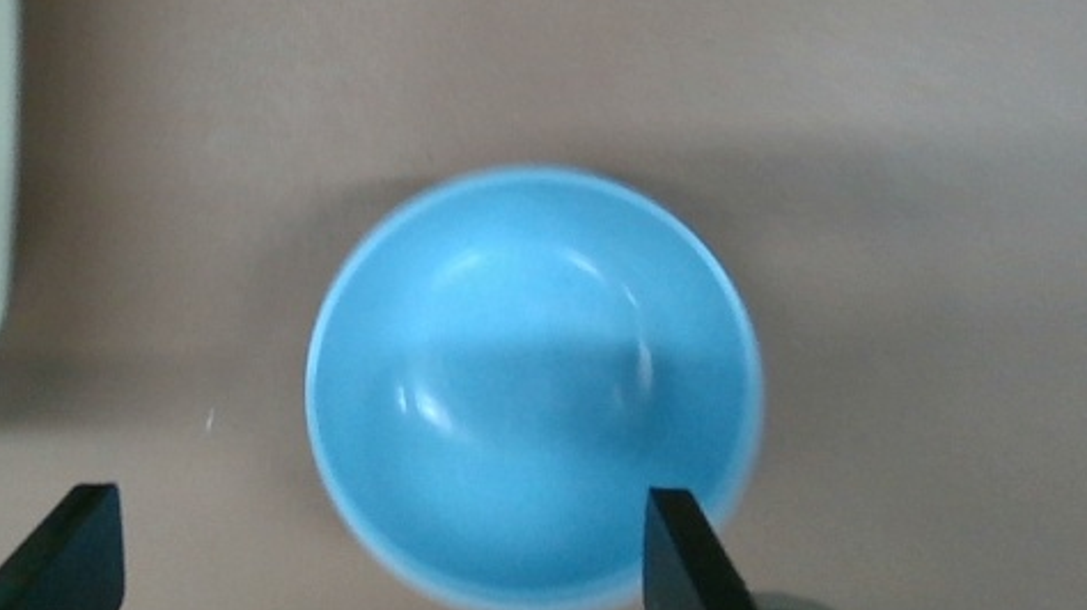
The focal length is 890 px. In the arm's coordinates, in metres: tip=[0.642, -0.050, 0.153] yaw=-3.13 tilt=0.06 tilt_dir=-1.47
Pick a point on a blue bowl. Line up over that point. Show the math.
Blue bowl: pixel (535, 345)
Going straight down, the gripper lands at: (410, 381)
Offset right in the picture ≈ 0.042 m
Offset up in the picture ≈ 0.011 m
Picture right, in the arm's axes = (cos(yaw), sin(yaw)) = (cos(-3.13), sin(-3.13)) = (-1.000, -0.012)
Picture up, in the arm's axes = (-sin(yaw), cos(yaw)) = (0.012, -1.000)
Move = offset right * picture right + offset up * picture up = 0.042 * (-1.000, -0.012) + 0.011 * (0.012, -1.000) = (-0.042, -0.012) m
Goal = tip + move = (0.642, -0.050) + (-0.042, -0.012) = (0.600, -0.062) m
Distance to move = sqrt((-0.042)^2 + (-0.012)^2) = 0.044 m
Lined up already (within 0.02 m)? 0.044 >= 0.02, so no
